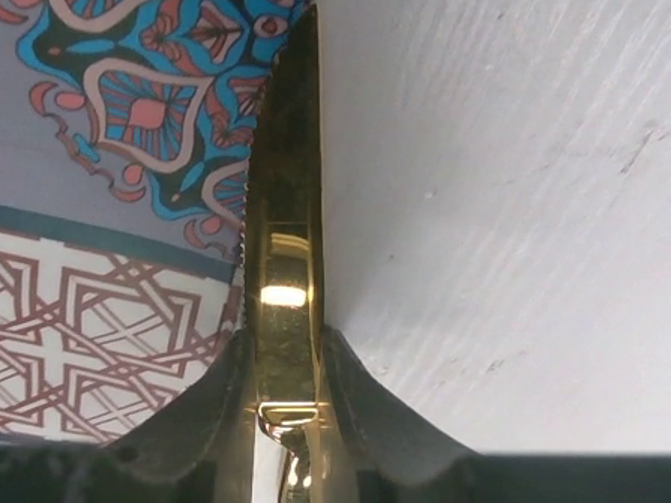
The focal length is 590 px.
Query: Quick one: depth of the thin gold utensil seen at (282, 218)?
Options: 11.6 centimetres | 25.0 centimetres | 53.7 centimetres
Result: 11.6 centimetres
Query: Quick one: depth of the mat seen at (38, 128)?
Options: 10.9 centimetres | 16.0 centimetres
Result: 10.9 centimetres
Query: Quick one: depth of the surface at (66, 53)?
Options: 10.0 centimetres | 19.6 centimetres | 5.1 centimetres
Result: 10.0 centimetres
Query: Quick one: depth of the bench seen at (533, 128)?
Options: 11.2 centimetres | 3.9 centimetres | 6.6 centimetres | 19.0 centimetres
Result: 11.2 centimetres
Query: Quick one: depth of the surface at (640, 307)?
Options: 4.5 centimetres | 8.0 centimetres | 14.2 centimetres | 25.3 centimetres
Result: 14.2 centimetres
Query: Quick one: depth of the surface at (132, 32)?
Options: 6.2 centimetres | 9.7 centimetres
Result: 9.7 centimetres
